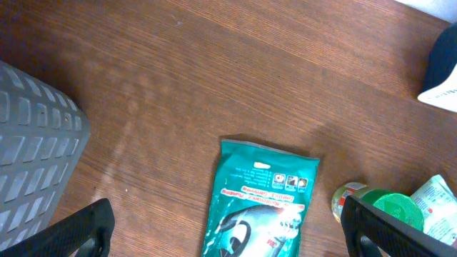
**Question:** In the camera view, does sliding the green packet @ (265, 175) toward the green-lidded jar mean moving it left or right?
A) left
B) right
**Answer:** B) right

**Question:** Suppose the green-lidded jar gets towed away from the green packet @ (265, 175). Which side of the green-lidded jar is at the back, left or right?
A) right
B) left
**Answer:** B) left

